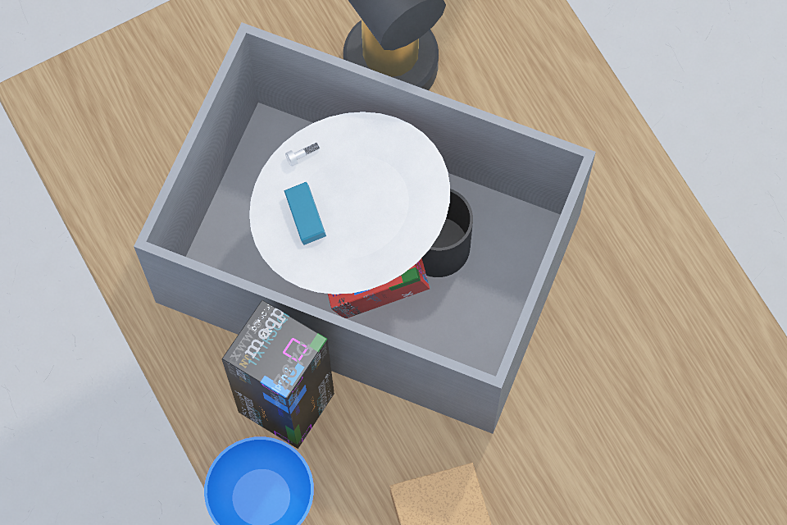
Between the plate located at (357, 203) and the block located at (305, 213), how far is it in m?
Straight line: 0.05 m.

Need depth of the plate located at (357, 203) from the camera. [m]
The depth is 1.85 m.

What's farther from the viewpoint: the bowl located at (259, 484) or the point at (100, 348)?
The point at (100, 348) is further.

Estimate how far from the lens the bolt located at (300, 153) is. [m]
1.86 m from the camera.

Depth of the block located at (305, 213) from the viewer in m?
1.83 m from the camera.

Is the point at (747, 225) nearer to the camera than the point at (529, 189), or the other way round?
It looks like the point at (529, 189) is nearer.

